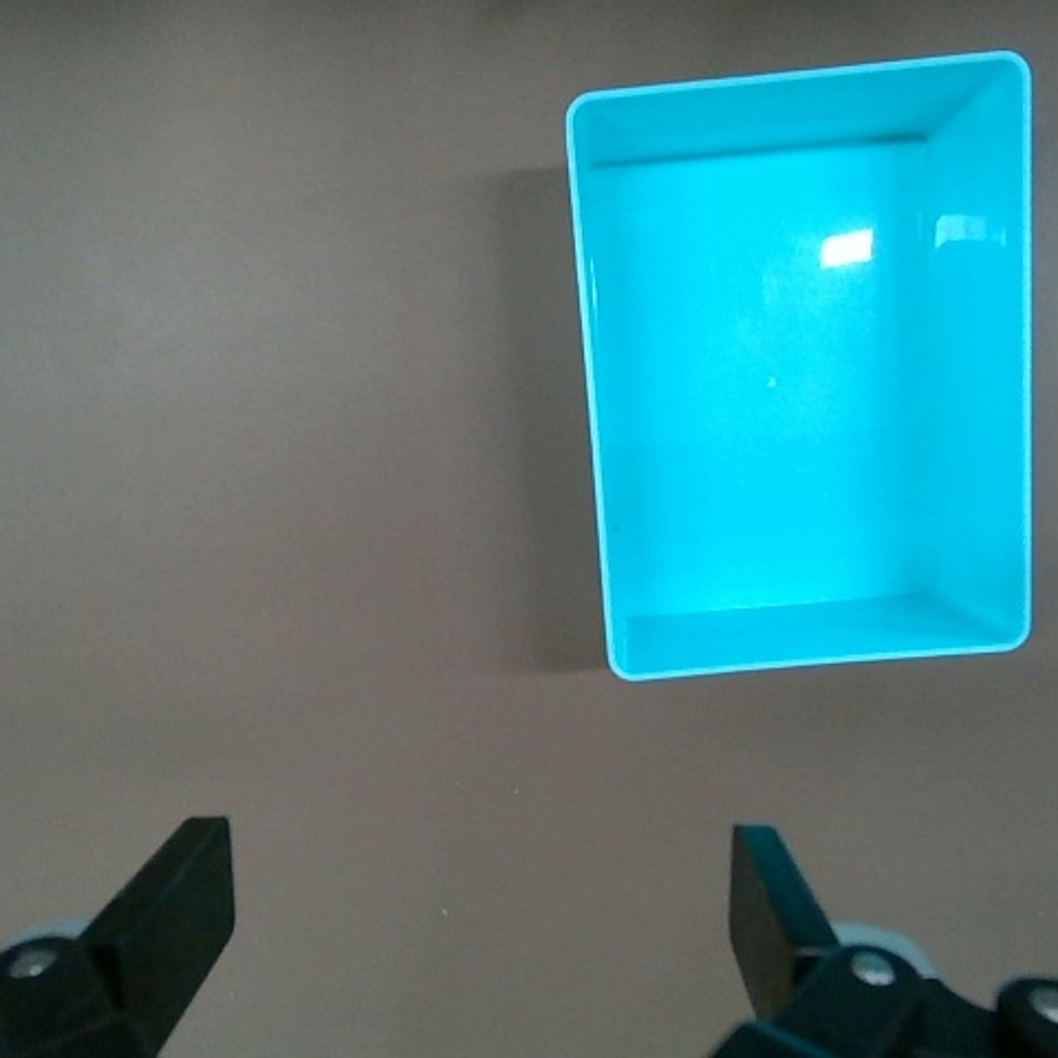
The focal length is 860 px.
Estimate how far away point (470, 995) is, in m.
0.64
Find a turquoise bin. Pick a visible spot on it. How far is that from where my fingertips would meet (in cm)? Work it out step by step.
Where the fingertips would meet: at (489, 843), depth ≈ 16.4 cm
Turquoise bin: at (801, 243), depth ≈ 54.6 cm
Ahead = object depth - fingertip depth = 54.6 - 16.4 = 38.2 cm
Right of the fingertips ≈ 17.5 cm
Down from the fingertips ≈ -24.5 cm
Straight-line distance = √(ahead² + right² + down²) = √(38.2² + 17.5² + (-24.5)²) = 48.6 cm
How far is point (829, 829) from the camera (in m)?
0.61
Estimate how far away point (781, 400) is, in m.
0.56
